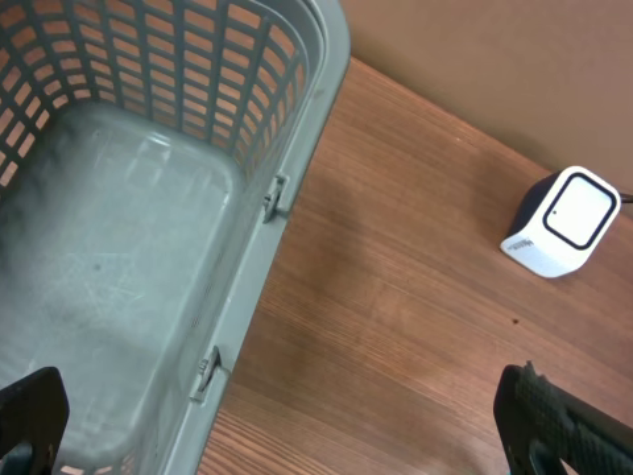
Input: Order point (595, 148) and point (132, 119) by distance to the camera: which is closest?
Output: point (132, 119)
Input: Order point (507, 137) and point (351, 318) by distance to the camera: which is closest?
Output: point (351, 318)
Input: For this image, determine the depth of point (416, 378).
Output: 53.0 centimetres
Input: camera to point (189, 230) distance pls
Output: 49.6 centimetres
